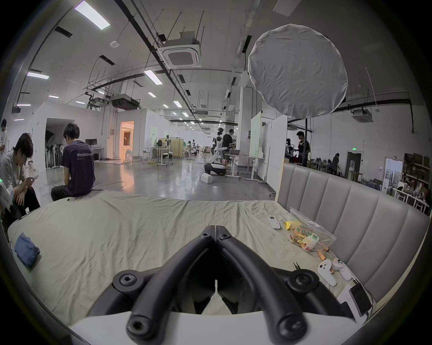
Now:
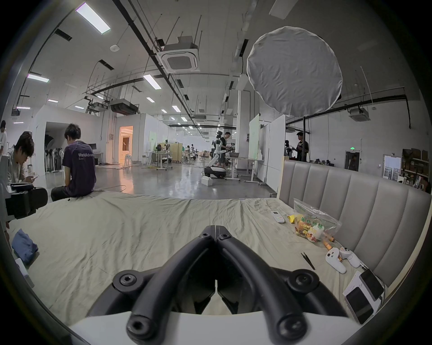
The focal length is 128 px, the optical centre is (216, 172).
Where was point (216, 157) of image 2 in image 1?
[217, 154]
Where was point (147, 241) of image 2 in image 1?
[143, 245]
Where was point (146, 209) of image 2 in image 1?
[143, 211]
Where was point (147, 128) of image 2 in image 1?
[148, 123]
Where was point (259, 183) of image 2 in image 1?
[259, 182]
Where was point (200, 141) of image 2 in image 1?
[202, 136]
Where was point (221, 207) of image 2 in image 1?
[217, 210]
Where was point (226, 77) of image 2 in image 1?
[228, 73]
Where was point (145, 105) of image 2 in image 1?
[146, 101]
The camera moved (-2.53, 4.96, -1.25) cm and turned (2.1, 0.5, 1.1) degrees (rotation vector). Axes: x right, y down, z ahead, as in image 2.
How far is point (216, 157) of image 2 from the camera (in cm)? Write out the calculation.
In image 1: (217, 154)
Lens distortion: small
Corrected for the turn = (217, 154) rotated by (-2.1, -0.5, -1.1) degrees = (216, 159)
Disparity in y = 159 − 157 = 2 px, too small to triangulate
Estimated depth ≈ 412.3 cm
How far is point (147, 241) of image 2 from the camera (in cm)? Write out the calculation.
In image 1: (143, 245)
Lens distortion: too large to triangulate
Estimated depth ≈ 44.0 cm
